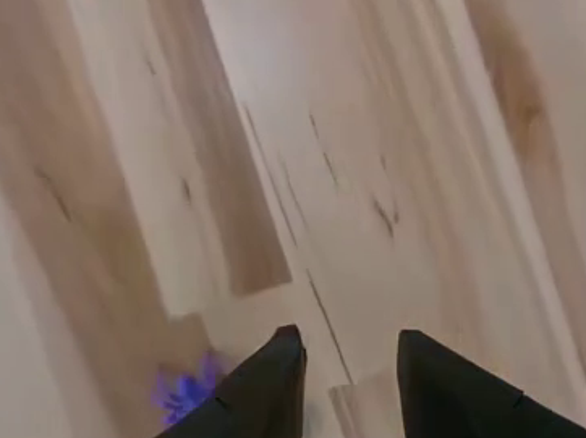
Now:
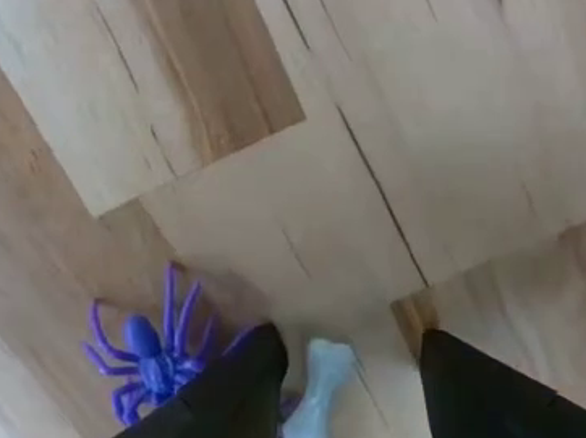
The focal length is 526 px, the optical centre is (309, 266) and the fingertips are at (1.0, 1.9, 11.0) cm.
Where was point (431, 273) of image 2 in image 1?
[354, 374]
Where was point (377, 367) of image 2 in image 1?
out of view
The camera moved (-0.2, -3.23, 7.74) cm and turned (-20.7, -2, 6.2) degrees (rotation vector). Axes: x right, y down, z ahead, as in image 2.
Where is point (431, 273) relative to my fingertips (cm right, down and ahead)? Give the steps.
Same point in image 1: (354, 374)
Lens distortion: small
Without the rotation = (354, 374) rotated by (20.7, 2, -6.2) degrees = (373, 176)
Disparity in y = 176 - 273 = -97 px
Pixels from centre = 176 - 266 = -90 px
Depth = (focal length * move down - pixels from centre * move ahead) / disparity = (526 * (-3.23) - (-90) * 7.74) / (-97) = (-1698.98 - (-696.6)) / (-97) = -1002.38 / (-97) = 10.3 cm
Right of the camera = (x - centre x) * depth / focal length = (431 - 309) * 10.3 / 526 = 2.4 cm
Down from the camera = (y - centre y) * depth / focal length = (273 - 266) * 10.3 / 526 = 0.1 cm
Offset = (right, down, depth) - fingertips = (2.4, 0.1, 10.3) - (1.0, 1.9, 11.0) = (1.4, -1.8, -0.7) cm
Between the fingers? no
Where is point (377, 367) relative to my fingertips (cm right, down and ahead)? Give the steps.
Same point in image 1: out of view, so can't triangulate
Depth ≈ 11.1 cm
Right of the camera = (x - centre x) * depth / focal length = (377 - 309) * 11.1 / 526 = 1.4 cm
Down from the camera = (y - centre y) * depth / focal length = (367 - 266) * 11.1 / 526 = 2.1 cm
Offset = (right, down, depth) - fingertips = (1.4, 2.1, 11.1) - (1.0, 1.9, 11.0) = (0.4, 0.2, 0.1) cm
Between the fingers? yes
